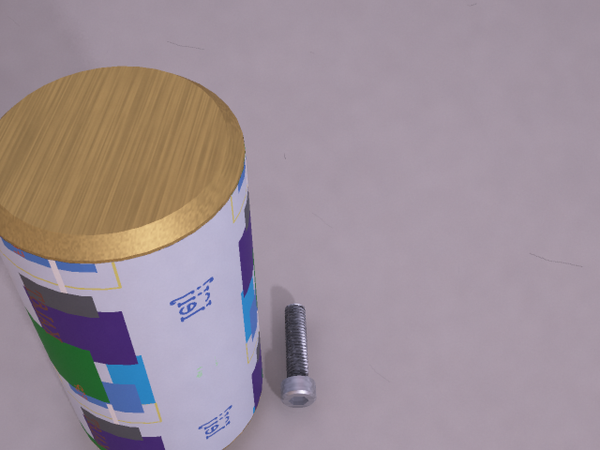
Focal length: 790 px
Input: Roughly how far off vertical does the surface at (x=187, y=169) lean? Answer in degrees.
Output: 90
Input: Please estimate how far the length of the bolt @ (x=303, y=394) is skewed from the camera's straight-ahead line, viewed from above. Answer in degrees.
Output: 2
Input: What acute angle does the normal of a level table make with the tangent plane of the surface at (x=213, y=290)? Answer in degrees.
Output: 0
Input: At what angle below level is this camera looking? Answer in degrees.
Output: 50
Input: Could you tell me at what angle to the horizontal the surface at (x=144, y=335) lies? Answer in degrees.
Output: 90
